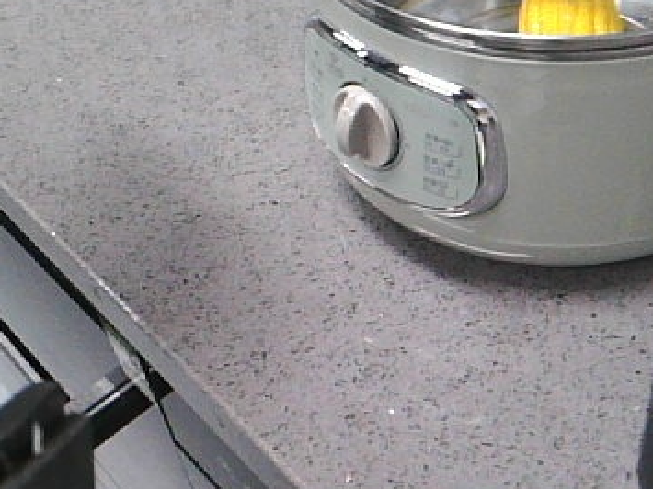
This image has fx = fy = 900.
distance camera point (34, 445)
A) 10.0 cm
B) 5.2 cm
A)
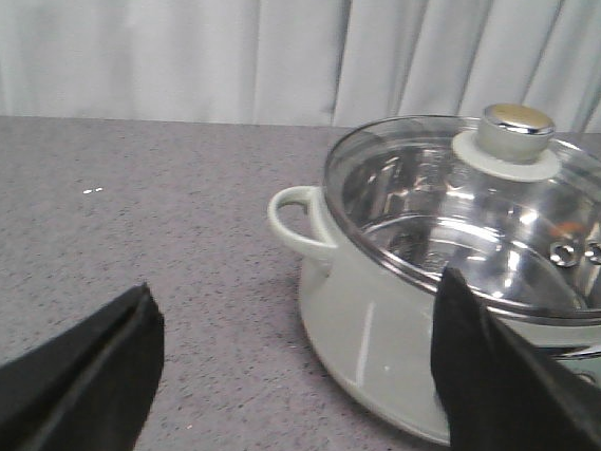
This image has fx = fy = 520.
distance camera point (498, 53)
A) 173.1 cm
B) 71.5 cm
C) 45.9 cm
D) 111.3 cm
B)
